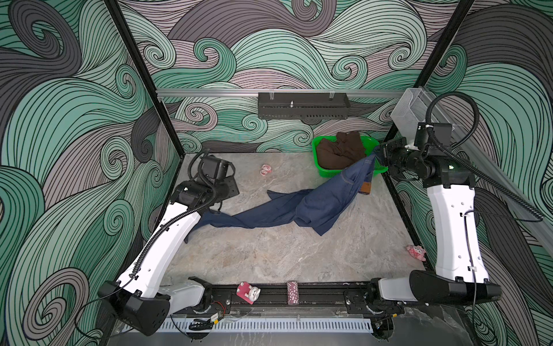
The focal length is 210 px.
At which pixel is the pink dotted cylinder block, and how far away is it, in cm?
(293, 291), 74.3 cm
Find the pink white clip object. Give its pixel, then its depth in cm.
(250, 293), 70.3 cm
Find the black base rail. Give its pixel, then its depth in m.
(349, 297), 0.742 m
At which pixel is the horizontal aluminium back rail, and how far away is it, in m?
(343, 92), 0.979 m
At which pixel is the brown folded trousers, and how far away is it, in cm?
(327, 147), 115.9 cm
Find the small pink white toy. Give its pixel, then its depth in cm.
(265, 168), 113.3 cm
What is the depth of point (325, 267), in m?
0.831
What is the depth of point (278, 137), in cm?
121.9
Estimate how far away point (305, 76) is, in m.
0.945
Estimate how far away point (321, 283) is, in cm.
81.4
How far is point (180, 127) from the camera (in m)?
1.174
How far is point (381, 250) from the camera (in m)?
0.876
